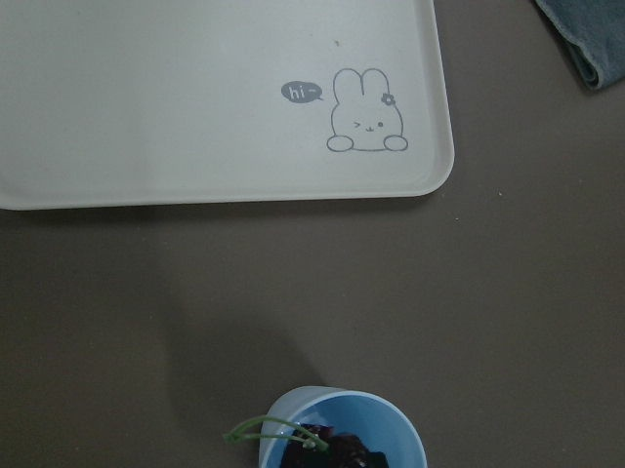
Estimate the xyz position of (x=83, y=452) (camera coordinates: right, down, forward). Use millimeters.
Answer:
(-126, 119, 248)

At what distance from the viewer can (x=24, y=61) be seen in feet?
0.902

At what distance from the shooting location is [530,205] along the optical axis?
1.120 ft

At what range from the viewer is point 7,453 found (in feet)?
0.788

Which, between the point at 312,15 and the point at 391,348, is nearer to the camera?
the point at 391,348

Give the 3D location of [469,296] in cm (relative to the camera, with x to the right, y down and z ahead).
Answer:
(10.9, 4.2, 31.7)

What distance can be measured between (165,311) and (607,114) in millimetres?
376

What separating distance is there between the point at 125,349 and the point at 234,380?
0.216 ft

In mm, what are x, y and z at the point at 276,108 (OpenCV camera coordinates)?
(-24, -87, 307)

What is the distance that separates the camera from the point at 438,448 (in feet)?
0.965

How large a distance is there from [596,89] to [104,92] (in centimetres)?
37.2

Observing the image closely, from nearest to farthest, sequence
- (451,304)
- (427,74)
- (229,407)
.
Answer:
(229,407), (451,304), (427,74)

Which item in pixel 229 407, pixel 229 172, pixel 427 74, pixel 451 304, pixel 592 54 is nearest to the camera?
pixel 229 407

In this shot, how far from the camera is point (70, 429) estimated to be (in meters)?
0.249

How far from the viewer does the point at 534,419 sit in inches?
12.32

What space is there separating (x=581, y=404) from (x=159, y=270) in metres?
0.305

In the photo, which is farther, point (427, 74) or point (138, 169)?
point (427, 74)

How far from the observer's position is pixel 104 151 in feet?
0.908

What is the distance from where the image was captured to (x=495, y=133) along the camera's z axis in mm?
345

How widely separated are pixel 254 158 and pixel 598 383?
294 mm

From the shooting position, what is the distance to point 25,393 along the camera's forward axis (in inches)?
9.73

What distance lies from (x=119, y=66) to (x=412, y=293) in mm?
241

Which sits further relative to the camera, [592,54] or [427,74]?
[592,54]
